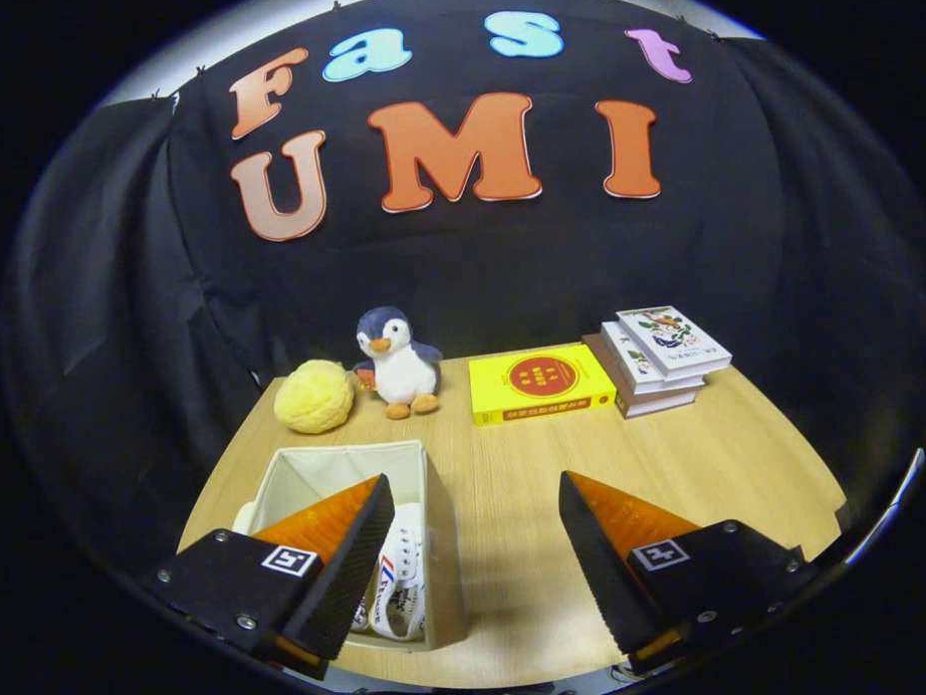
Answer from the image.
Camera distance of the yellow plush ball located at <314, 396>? The yellow plush ball located at <314, 396> sits about 54.7 cm away.
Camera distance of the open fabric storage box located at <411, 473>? The open fabric storage box located at <411, 473> sits about 34.1 cm away.
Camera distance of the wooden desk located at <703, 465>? The wooden desk located at <703, 465> sits about 39.2 cm away.
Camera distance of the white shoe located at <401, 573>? The white shoe located at <401, 573> sits about 29.7 cm away.
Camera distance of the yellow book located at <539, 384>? The yellow book located at <539, 384> sits about 59.3 cm away.
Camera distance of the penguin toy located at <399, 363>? The penguin toy located at <399, 363> sits about 58.8 cm away.
